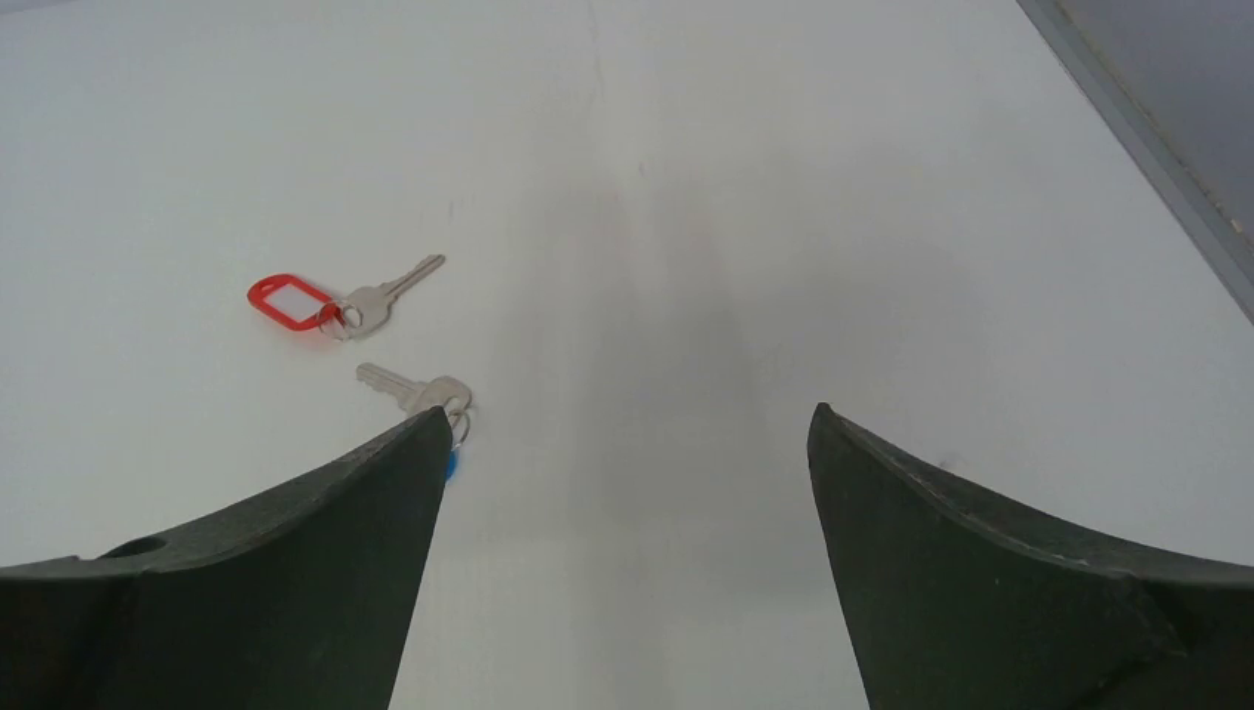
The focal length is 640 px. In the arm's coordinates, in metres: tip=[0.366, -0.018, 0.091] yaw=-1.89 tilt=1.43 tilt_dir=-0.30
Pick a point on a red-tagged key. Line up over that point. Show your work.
Red-tagged key: at (297, 306)
Going straight down, the gripper lands at: (659, 528)
Gap right in the image: about -0.163 m
Gap up in the image: about 0.105 m
Image right, in the arm's axes = (cos(yaw), sin(yaw)) = (cos(-1.89), sin(-1.89)) = (-0.314, -0.949)
Image up, in the arm's axes = (-sin(yaw), cos(yaw)) = (0.949, -0.314)
Move = gap right * image right + gap up * image up = -0.163 * (-0.314, -0.949) + 0.105 * (0.949, -0.314) = (0.151, 0.122) m
Target = tip + move = (0.366, -0.018) + (0.151, 0.122) = (0.517, 0.104) m
Distance to move = sqrt(0.151^2 + 0.122^2) = 0.194 m
Lined up already (within 0.02 m)? 0.194 >= 0.02, so no
